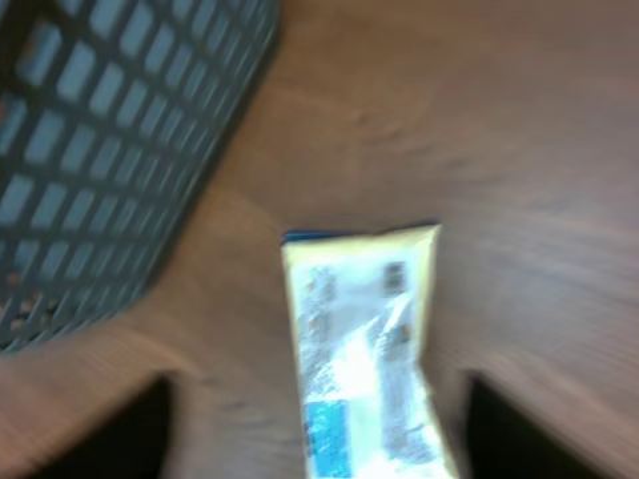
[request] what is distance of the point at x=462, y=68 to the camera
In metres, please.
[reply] 0.376m
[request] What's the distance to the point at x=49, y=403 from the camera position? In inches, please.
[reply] 17.7in
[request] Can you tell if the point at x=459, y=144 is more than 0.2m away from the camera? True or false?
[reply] True
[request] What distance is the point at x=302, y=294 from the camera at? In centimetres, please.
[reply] 37.3cm
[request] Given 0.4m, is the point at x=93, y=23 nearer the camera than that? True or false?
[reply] True
